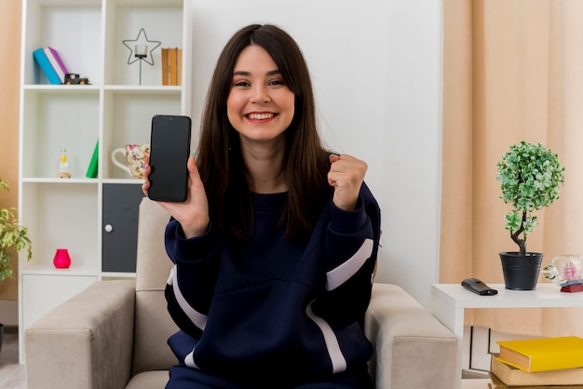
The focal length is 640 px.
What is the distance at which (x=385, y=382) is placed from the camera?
1331 mm

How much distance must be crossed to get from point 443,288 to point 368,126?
1.20 meters

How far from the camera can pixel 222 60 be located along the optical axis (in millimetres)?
1409

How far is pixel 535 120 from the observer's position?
7.68 feet

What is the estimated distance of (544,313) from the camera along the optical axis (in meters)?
2.35

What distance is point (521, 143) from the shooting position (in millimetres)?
1594

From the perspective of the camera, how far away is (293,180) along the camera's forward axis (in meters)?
1.42

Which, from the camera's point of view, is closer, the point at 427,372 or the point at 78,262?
the point at 427,372

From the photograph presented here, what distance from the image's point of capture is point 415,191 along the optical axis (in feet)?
8.39

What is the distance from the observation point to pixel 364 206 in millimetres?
1356

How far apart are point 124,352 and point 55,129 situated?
5.13ft

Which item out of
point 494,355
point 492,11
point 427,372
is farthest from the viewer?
point 492,11

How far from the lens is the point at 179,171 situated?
1300 millimetres

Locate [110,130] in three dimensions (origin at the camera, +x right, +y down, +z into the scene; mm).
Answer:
(-755, -266, 2684)

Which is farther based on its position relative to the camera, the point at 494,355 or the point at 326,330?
the point at 494,355

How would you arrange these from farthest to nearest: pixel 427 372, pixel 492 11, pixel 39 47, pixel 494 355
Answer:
pixel 39 47
pixel 492 11
pixel 494 355
pixel 427 372

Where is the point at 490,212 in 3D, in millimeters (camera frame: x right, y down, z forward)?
(739, 67, 2393)

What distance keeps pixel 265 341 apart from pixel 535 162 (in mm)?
801

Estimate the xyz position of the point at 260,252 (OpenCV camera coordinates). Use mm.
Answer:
(-67, 125, 1386)

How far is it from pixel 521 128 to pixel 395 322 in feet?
4.18

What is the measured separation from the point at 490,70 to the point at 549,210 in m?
0.56

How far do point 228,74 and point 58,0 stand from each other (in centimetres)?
169

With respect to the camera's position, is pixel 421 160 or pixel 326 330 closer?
pixel 326 330
